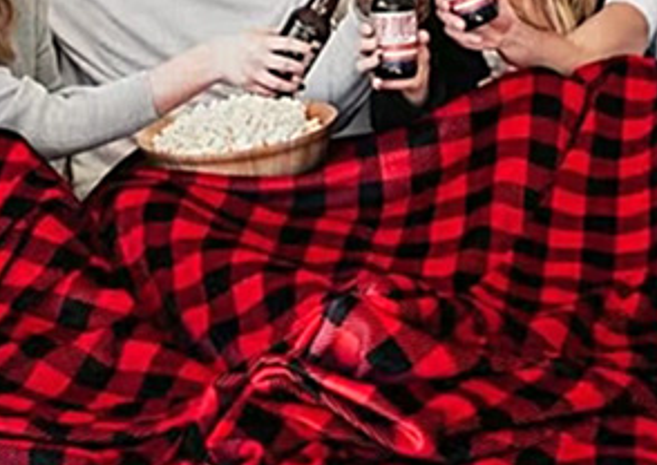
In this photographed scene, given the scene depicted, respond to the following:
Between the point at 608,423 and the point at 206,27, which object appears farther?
the point at 206,27

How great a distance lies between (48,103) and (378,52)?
44 cm

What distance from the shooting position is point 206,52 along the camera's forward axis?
8.20 ft

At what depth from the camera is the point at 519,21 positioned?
2528mm

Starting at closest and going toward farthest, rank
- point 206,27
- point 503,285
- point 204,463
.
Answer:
point 204,463 < point 503,285 < point 206,27

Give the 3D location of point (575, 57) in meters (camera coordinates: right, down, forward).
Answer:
(0.33, -0.23, 2.56)

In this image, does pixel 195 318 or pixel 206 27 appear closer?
pixel 195 318

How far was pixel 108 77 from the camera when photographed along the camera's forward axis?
9.03ft

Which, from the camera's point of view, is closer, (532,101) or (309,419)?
(309,419)

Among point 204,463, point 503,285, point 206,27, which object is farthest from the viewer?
point 206,27

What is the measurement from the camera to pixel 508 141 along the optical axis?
2.37 meters

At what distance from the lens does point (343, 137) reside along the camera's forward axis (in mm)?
2481

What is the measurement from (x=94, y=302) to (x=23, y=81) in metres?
0.43

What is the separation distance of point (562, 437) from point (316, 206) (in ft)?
1.72

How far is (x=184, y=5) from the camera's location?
2.74m

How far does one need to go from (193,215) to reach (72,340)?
0.22 metres

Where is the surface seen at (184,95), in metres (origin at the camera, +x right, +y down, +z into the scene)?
(-0.19, -0.18, 2.51)

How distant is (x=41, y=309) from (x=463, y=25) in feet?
2.16

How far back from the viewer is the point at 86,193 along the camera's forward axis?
2.68 metres

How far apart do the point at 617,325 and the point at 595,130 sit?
1.00 ft

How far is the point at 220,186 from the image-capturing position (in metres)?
2.36

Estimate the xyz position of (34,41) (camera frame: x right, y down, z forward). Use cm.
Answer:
(-41, -27, 269)

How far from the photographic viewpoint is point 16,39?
104 inches
